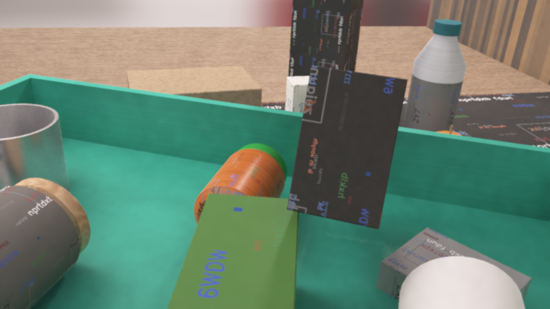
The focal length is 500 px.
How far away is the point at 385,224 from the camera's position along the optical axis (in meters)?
0.470

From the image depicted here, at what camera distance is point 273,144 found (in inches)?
21.01

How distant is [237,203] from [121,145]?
293mm

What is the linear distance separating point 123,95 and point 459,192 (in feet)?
1.229

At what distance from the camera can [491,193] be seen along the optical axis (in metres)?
0.492

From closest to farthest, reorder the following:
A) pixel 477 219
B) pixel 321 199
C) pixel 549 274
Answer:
1. pixel 321 199
2. pixel 549 274
3. pixel 477 219

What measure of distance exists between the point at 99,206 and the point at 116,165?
0.085m

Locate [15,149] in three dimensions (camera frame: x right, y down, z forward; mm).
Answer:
(-223, -4, 428)

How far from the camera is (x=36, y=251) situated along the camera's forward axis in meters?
0.324

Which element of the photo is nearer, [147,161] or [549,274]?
[549,274]

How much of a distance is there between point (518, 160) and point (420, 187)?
0.094 m

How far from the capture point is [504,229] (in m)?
0.471

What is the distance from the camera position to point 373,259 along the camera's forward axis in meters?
0.423

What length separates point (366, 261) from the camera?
16.50 inches

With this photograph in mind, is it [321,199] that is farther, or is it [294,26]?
[294,26]

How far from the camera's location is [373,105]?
11.69 inches

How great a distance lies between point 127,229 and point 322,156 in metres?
0.222

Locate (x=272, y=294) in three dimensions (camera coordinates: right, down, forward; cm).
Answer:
(-0.1, 7.5, 26.5)

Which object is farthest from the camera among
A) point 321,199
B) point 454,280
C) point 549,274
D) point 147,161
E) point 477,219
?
point 147,161

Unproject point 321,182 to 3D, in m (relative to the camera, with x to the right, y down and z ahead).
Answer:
(0.029, 0.017, 0.308)

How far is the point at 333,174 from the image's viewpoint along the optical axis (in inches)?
12.04

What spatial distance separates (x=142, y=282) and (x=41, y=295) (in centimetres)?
7.3

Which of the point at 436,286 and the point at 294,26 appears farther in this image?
the point at 294,26
